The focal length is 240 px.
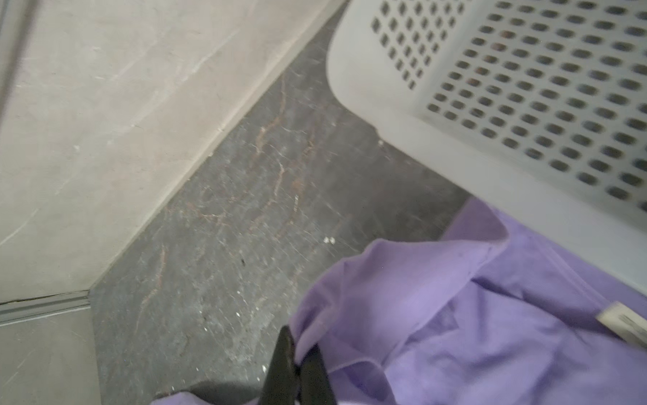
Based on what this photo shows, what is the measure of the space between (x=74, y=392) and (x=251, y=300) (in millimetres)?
584

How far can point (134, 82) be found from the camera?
10.35 inches

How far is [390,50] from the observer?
18.6cm

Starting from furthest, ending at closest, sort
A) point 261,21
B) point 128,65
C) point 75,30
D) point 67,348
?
point 67,348
point 261,21
point 128,65
point 75,30

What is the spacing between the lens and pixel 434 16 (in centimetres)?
19.6

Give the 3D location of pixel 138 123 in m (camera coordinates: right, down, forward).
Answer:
(-0.252, -0.100, 0.305)

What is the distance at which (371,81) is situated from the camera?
0.576 ft

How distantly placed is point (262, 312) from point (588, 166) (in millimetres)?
319

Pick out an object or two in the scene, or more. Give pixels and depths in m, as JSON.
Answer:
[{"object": "white perforated basket", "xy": [530, 76], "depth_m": 0.203}]

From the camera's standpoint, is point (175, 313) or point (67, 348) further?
point (67, 348)

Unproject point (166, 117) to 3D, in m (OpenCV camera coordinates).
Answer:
(-0.222, -0.111, 0.320)

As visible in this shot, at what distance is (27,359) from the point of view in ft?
1.526

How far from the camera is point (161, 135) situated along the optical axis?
1.106 feet

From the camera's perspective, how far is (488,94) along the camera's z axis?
0.704 feet

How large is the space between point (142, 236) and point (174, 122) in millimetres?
246

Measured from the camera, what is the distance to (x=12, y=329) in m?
0.466

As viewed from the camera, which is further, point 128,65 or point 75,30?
point 128,65

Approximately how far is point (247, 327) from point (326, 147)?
235mm
